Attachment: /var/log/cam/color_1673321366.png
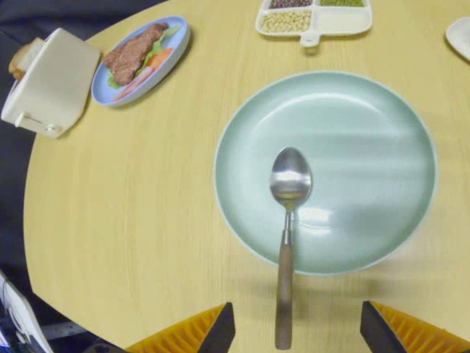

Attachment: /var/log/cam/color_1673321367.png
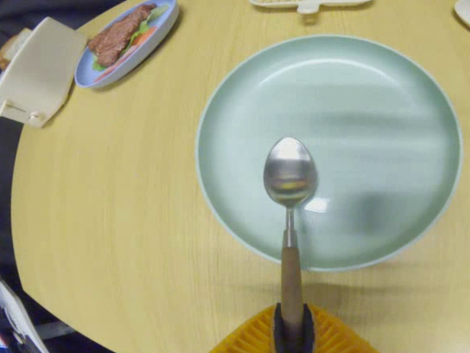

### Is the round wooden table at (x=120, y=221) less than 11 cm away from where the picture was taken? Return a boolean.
false

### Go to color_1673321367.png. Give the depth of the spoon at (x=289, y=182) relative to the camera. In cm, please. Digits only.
17.7

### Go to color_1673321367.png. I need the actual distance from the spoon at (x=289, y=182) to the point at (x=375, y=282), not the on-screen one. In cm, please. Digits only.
10.8

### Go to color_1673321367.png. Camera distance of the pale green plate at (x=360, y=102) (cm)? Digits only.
18.1

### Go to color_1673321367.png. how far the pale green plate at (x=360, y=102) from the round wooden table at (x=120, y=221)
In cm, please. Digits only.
26.2

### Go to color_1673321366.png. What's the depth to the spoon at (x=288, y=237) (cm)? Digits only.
20.5

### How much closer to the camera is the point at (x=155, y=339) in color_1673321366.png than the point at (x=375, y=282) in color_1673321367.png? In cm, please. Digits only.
5.9

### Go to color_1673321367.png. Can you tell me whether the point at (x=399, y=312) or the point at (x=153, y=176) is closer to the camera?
point at (x=399, y=312)

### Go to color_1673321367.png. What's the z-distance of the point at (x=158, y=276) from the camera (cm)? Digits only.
22.2

